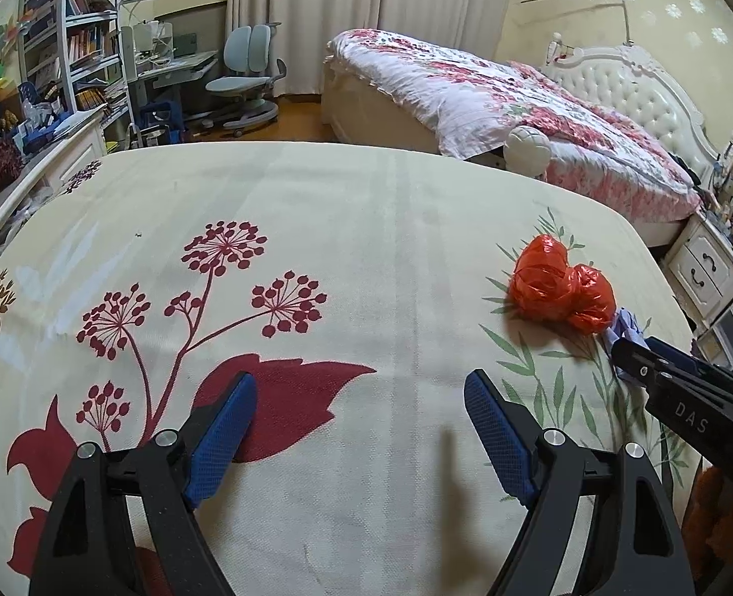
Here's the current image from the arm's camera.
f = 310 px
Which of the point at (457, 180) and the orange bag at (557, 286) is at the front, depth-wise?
the orange bag at (557, 286)
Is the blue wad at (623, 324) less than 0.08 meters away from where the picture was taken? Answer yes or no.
no
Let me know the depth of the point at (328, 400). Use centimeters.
12.8 centimeters
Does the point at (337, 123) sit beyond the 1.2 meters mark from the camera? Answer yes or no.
yes
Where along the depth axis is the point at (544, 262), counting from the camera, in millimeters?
148 millimeters
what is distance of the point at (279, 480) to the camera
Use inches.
4.1 inches
